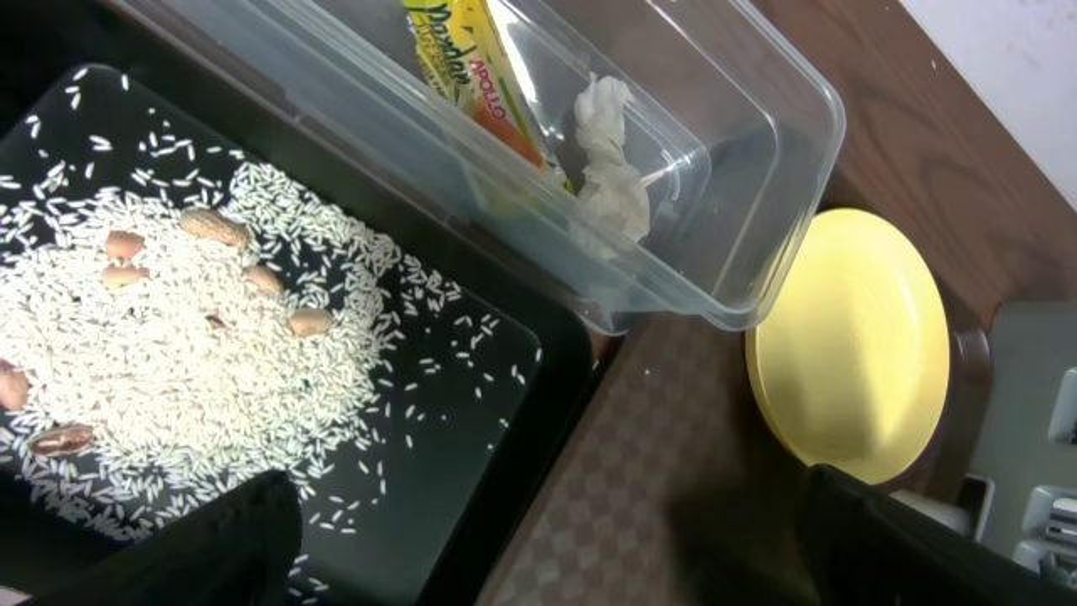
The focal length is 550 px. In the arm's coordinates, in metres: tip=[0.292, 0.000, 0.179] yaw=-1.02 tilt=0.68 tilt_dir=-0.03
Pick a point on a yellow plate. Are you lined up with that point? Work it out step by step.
Yellow plate: pixel (847, 345)
Going straight down, the gripper lands at: (383, 406)
Error right in the image ~ 0.314 m
Error up in the image ~ 0.034 m
Image right, in the arm's axes = (cos(yaw), sin(yaw)) = (cos(-1.02), sin(-1.02)) = (0.523, -0.852)
Image up, in the arm's axes = (-sin(yaw), cos(yaw)) = (0.852, 0.523)
Move = error right * image right + error up * image up = 0.314 * (0.523, -0.852) + 0.034 * (0.852, 0.523) = (0.193, -0.250) m
New position = tip + move = (0.292, 0.000) + (0.193, -0.250) = (0.485, -0.250) m
Distance to move = sqrt(0.193**2 + (-0.250)**2) = 0.316 m
Lined up (within 0.02 m)? 0.316 >= 0.02, so no
